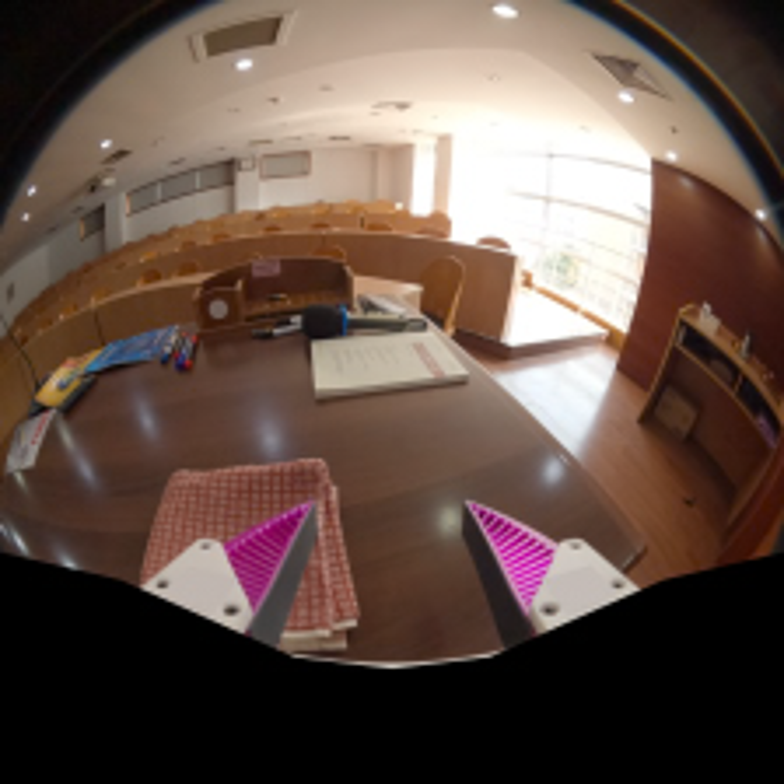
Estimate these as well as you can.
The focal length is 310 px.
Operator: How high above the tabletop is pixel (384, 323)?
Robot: It's 2.7 cm up.
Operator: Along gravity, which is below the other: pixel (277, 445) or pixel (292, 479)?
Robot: Pixel (277, 445) is lower.
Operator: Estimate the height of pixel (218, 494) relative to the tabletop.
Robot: It's 3.0 cm up.
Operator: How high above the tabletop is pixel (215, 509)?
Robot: It's 2.5 cm up.
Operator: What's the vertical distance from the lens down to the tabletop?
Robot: It's 27.4 cm up.
